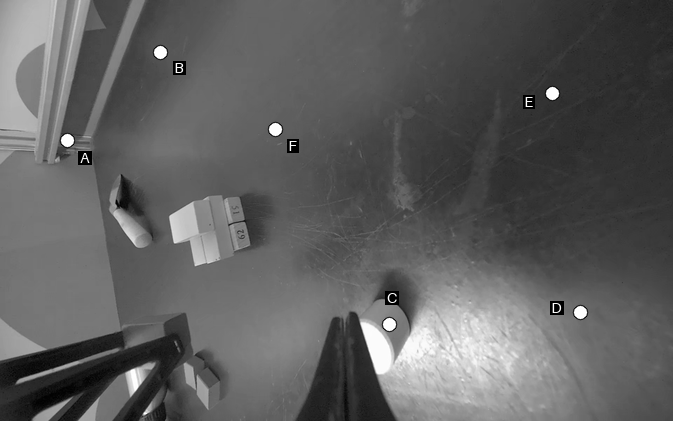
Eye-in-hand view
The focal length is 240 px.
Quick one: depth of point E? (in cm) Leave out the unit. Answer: 10.7
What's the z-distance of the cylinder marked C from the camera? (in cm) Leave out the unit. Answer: 14.0
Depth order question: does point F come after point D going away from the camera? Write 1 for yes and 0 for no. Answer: 1
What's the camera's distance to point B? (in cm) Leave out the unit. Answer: 34.6
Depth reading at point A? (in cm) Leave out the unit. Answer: 60.5
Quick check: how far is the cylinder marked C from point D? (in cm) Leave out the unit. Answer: 8.8
